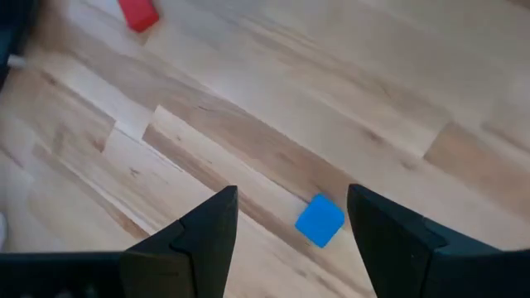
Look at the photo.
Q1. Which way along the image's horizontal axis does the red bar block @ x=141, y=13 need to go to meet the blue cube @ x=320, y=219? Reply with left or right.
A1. Right

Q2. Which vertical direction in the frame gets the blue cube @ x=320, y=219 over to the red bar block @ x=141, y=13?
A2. Up

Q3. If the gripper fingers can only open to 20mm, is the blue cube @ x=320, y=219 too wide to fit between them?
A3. Yes

